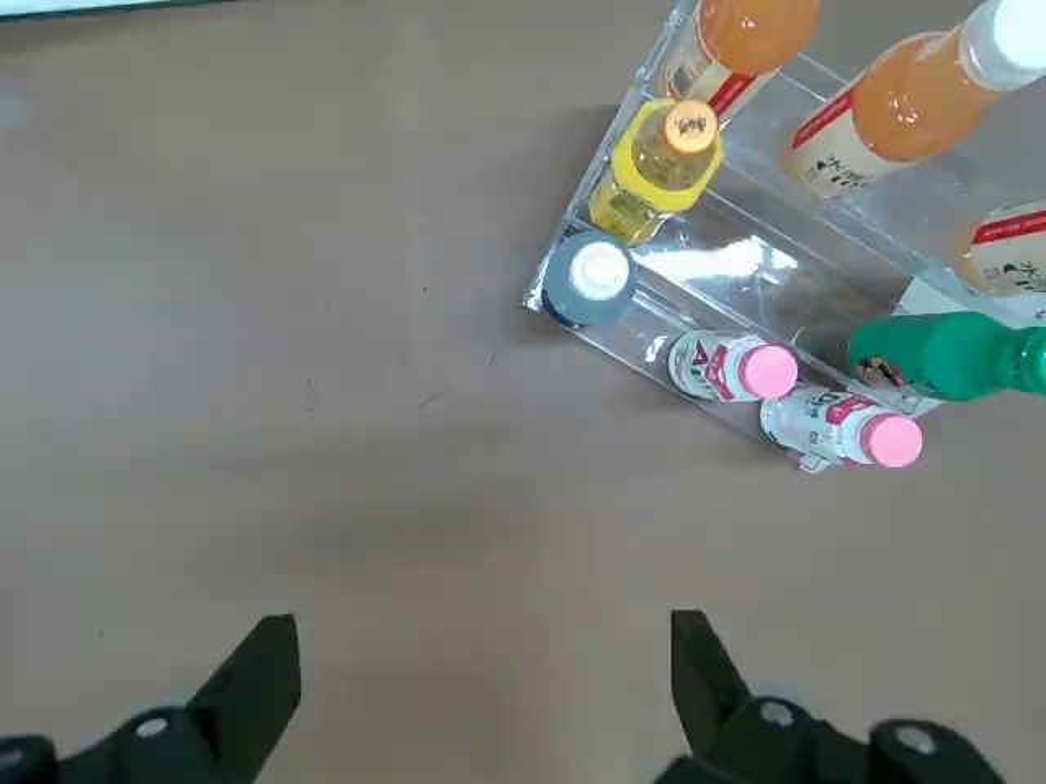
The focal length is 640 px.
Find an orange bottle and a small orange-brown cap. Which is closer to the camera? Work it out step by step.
Orange bottle: at (932, 89), depth ≈ 30.2 cm
Small orange-brown cap: at (692, 123), depth ≈ 33.6 cm
Comparison: 30.2 < 33.6
Closer to the camera: orange bottle
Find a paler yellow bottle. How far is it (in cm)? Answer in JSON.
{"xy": [666, 159], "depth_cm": 35.4}
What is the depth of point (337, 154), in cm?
63.7
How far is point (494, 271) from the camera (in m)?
0.647
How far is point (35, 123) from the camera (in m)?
0.634
